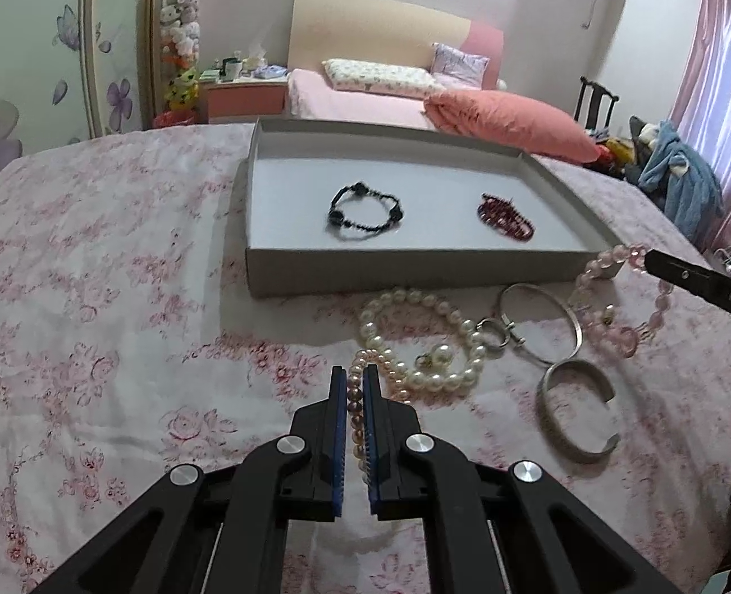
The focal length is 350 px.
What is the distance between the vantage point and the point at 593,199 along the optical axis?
1.399ft

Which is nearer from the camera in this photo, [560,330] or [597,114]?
[560,330]

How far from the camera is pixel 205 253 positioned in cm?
20.8

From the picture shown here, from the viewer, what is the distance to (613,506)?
0.425 feet

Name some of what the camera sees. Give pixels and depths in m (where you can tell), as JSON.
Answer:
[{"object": "large white pearl bracelet", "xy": [423, 341]}, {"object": "black bead bracelet", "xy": [364, 211]}, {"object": "open silver cuff", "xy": [578, 414], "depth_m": 0.171}, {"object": "grey tray", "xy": [412, 276], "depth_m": 0.206}, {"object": "small cream pearl bracelet", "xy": [356, 408]}, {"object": "thin silver bangle", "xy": [541, 318]}]

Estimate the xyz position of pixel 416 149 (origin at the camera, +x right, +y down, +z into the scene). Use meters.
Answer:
(0.057, -0.162, 0.355)

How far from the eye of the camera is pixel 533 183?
375mm

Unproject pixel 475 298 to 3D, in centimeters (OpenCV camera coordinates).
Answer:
(7.3, 0.1, 22.3)

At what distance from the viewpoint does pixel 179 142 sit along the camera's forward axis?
0.32 meters

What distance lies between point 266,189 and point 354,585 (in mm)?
274

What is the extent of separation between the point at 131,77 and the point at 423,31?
5.916 ft

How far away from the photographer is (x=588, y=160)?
1.28m

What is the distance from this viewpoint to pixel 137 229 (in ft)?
0.69

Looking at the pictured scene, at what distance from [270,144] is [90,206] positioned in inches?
7.23

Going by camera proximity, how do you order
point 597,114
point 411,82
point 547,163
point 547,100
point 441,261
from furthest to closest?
point 547,100 > point 597,114 > point 411,82 > point 547,163 > point 441,261

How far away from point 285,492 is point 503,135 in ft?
4.53

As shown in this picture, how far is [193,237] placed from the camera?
0.22m

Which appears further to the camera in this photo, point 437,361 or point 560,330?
point 560,330
